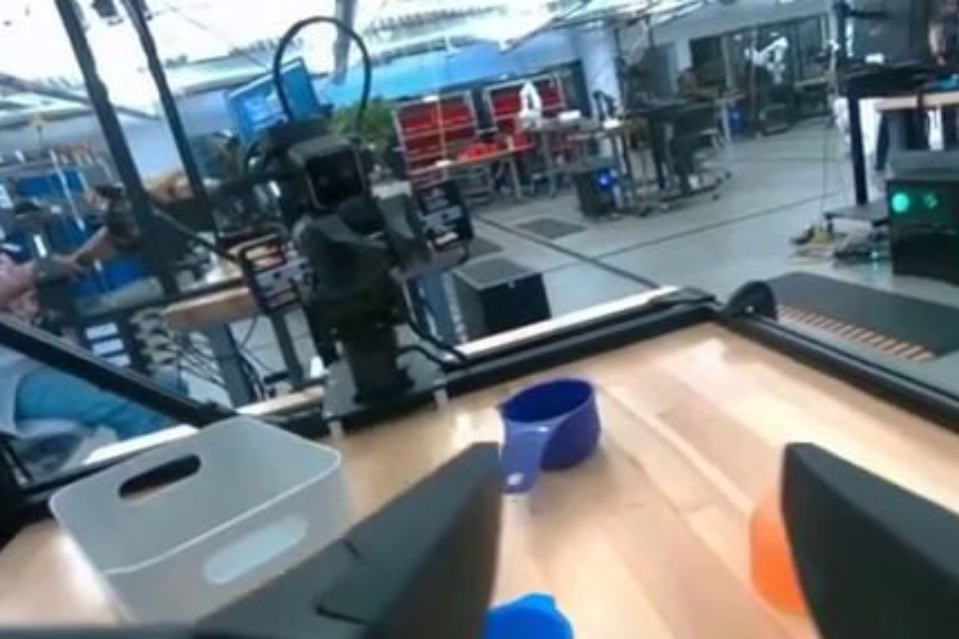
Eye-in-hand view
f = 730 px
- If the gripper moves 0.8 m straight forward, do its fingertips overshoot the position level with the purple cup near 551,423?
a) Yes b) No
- a
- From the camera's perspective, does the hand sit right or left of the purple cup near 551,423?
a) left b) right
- b
